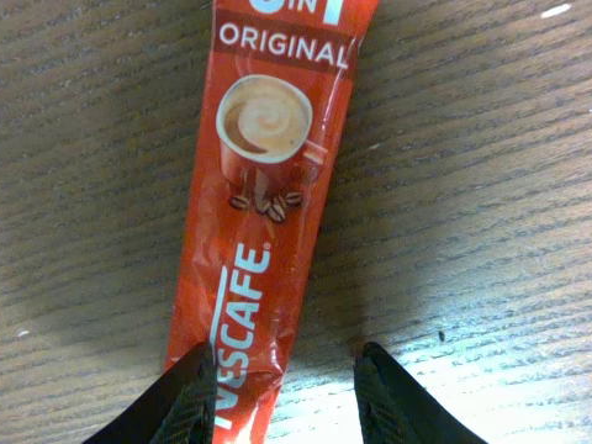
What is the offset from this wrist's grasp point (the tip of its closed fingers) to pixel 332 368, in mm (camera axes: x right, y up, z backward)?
(13, -3, -6)

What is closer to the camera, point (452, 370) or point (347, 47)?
point (347, 47)

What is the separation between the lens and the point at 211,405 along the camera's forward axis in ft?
0.30

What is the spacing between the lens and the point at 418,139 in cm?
8.9

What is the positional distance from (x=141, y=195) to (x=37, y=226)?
0.092 feet

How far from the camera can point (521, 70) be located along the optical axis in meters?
0.09

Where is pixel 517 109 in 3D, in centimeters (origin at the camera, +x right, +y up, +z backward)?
(4.7, 2.4, -8.6)

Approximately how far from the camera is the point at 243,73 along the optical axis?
0.246 feet

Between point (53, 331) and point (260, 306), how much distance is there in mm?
59

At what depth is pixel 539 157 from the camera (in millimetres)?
88

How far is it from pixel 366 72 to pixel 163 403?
7.5 cm

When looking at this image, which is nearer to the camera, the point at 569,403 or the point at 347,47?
the point at 347,47

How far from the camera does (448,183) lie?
0.09 metres

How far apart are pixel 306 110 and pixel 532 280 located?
0.07 meters

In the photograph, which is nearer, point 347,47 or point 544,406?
point 347,47

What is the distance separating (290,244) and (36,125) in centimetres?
6.6

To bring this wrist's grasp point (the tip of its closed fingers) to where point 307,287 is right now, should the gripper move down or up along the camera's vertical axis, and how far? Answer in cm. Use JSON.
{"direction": "up", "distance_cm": 1.8}

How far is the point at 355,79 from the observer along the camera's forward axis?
8.6 centimetres

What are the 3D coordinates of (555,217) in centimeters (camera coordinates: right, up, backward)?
(5.8, 0.1, -9.1)

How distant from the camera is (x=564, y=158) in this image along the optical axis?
0.09m

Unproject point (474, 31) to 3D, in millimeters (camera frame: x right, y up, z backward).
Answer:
(37, 39, -84)

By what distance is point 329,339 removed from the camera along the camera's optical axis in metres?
0.10

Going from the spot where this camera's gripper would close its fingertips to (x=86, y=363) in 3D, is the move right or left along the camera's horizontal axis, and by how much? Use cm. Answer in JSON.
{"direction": "left", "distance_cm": 5.1}

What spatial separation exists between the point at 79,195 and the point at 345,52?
6.9cm

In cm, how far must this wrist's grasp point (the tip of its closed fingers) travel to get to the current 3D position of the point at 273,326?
1.4
